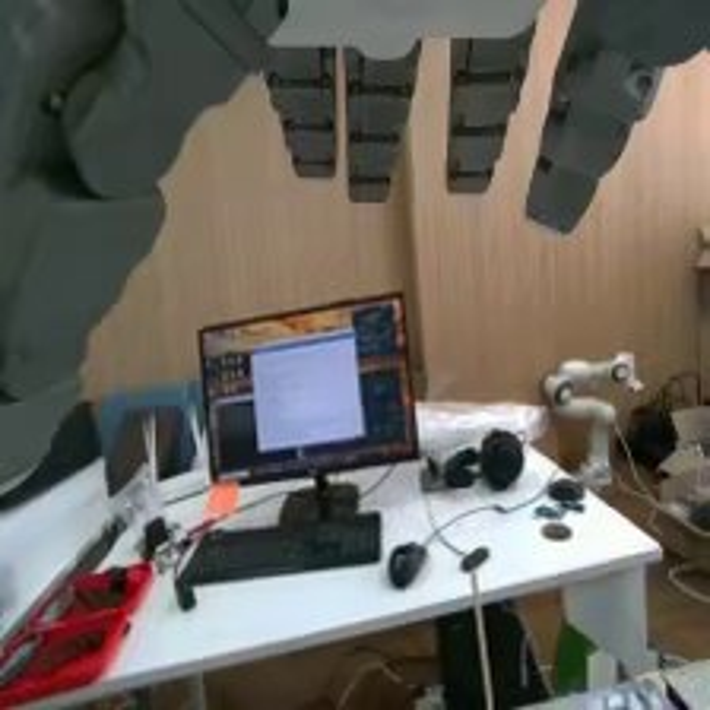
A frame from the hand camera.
- Give an estimate of the distance between the monitor at (312, 394) and the keyboard at (283, 546). [inches] Digits only.
= 11.2
- does the monitor at (312, 394) sit closer to the lens than point (343, 664) does
Answer yes or no.
= Yes.
- What's the depth to point (141, 664), in inches? Digits only.
= 28.9
- Report the depth value at the keyboard at (283, 546). [inches] Digits only.
= 37.8
- Depth estimate for point (312, 518), please. [inches] Digits only.
= 41.7
